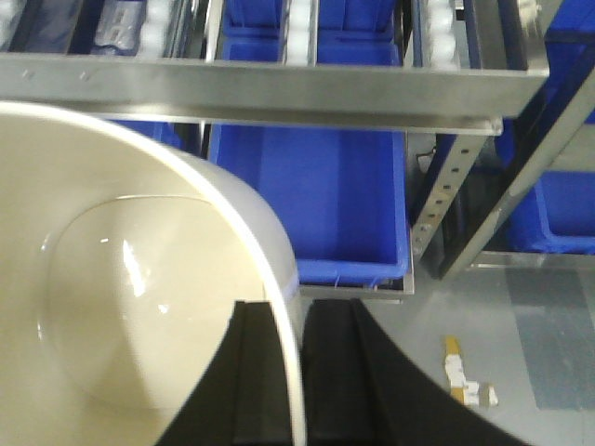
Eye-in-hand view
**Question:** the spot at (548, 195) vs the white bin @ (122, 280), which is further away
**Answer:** the spot at (548, 195)

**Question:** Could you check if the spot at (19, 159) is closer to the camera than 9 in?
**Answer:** yep

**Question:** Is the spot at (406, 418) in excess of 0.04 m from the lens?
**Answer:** yep

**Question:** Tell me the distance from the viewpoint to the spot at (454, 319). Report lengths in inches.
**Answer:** 46.6 in

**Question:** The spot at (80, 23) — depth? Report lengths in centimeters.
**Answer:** 45.8 cm

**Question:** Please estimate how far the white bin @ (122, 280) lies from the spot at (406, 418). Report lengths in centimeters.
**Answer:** 14.0 cm

